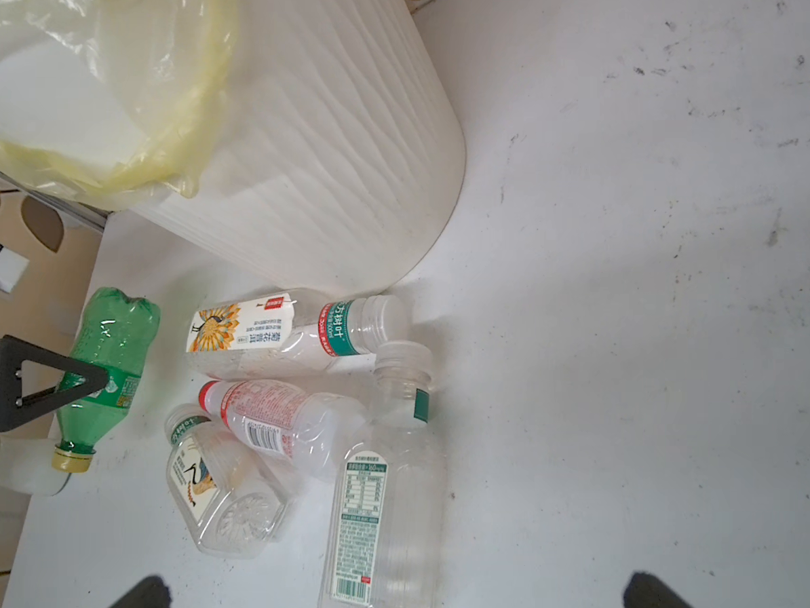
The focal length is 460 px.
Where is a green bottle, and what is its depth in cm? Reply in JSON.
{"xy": [118, 329], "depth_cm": 41.6}
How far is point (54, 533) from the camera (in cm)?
54.2
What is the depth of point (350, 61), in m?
0.254
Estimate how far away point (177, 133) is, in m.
0.201
